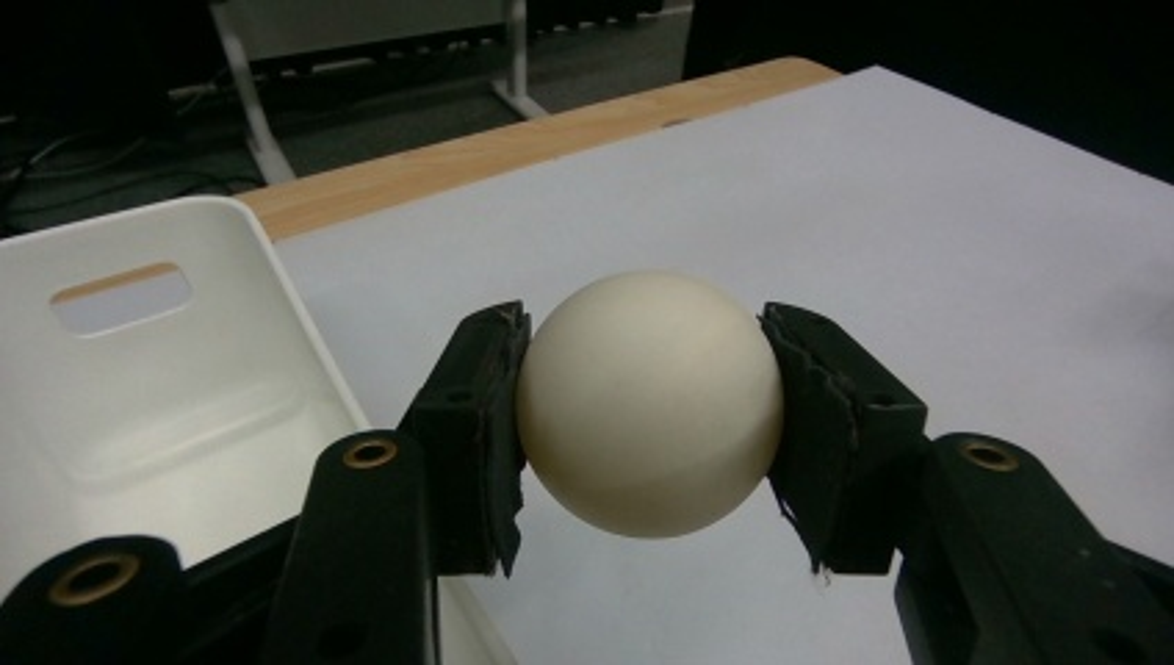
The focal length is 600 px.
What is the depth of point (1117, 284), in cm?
37.9
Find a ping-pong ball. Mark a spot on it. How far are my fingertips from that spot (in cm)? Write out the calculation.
Where the fingertips would meet: pixel (638, 374), depth ≈ 11.4 cm
Ping-pong ball: pixel (663, 464), depth ≈ 8.0 cm
Forward = object depth - fingertip depth = 8.0 - 11.4 = -3.4 cm
Right of the fingertips ≈ 0.0 cm
Down from the fingertips ≈ 1.0 cm
Total distance = √(forward² + right² + down²) = √((-3.4)² + 0.0² + 1.0²) = 3.5 cm
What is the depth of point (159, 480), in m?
0.24
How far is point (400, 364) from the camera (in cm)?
28.8
